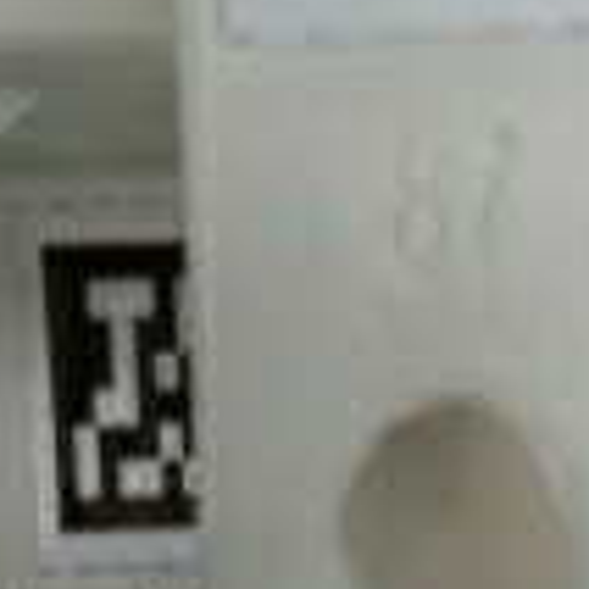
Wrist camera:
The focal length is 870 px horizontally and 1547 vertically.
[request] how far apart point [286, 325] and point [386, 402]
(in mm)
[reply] ~7 millimeters
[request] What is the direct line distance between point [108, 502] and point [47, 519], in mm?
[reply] ~8 millimeters
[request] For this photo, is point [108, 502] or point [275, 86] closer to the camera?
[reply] point [275, 86]
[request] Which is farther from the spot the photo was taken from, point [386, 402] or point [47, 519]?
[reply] point [47, 519]
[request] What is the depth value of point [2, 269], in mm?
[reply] ~109 millimeters
